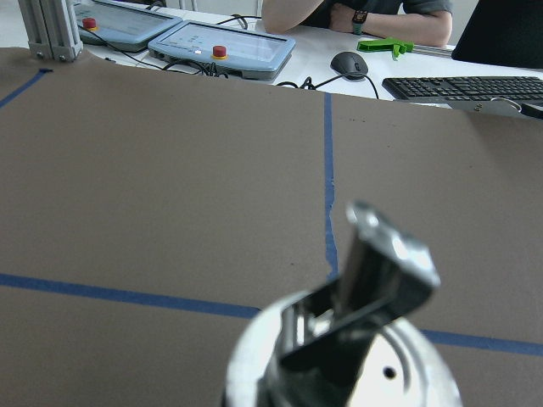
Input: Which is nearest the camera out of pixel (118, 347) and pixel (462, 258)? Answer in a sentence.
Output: Of pixel (118, 347) and pixel (462, 258), the camera is closer to pixel (118, 347).
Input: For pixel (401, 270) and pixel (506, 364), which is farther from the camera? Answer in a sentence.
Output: Comparing pixel (506, 364) and pixel (401, 270), the more distant object is pixel (506, 364).
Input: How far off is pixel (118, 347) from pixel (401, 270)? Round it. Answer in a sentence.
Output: distance from pixel (401, 270) to pixel (118, 347) is roughly 20 cm
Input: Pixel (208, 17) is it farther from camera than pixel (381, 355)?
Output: Yep
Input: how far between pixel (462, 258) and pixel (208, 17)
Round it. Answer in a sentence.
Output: A straight line from pixel (462, 258) to pixel (208, 17) would be 102 cm long.
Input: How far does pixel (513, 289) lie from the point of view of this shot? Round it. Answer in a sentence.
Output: From where the picture was taken, pixel (513, 289) is about 33 cm away.
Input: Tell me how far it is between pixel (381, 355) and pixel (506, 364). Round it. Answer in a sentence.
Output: The direct distance between pixel (381, 355) and pixel (506, 364) works out to 18 cm.
